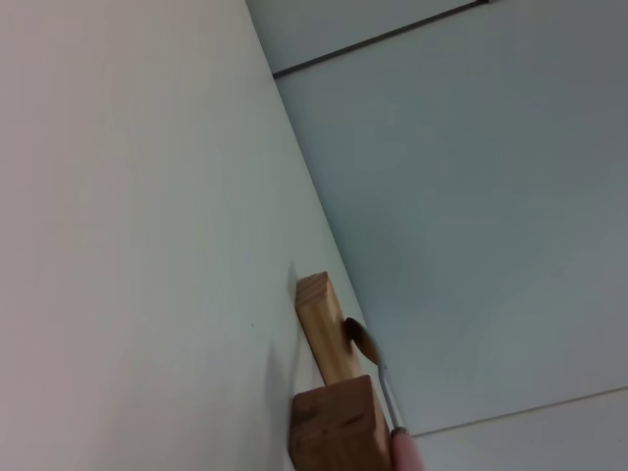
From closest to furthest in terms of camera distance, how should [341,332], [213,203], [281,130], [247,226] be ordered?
[213,203] < [247,226] < [341,332] < [281,130]

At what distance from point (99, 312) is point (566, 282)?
488mm

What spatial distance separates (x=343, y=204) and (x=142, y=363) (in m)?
0.381

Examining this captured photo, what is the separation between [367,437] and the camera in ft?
0.599

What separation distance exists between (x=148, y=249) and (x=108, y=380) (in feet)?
0.129

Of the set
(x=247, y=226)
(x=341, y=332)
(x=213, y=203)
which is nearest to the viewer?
(x=213, y=203)

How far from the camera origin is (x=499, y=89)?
17.53 inches

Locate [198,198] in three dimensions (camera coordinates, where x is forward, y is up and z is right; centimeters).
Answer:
(18.6, 1.2, -3.4)

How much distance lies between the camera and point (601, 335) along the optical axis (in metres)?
0.549

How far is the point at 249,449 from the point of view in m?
0.161

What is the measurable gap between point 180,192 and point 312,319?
11.0cm

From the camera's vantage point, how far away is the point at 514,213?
1.614 ft

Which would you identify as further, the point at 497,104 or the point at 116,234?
the point at 497,104

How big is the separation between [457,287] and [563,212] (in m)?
0.107

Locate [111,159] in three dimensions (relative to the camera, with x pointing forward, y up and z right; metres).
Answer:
(0.135, 0.018, -0.044)

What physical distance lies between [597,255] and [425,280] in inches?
5.64

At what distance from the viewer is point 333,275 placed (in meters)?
0.430

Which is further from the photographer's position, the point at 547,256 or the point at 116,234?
the point at 547,256

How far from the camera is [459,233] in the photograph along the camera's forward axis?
0.502 m

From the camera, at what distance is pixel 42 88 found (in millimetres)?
116

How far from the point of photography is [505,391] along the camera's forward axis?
1.922 ft

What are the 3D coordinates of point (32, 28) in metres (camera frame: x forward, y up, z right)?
(0.120, 0.041, -0.054)
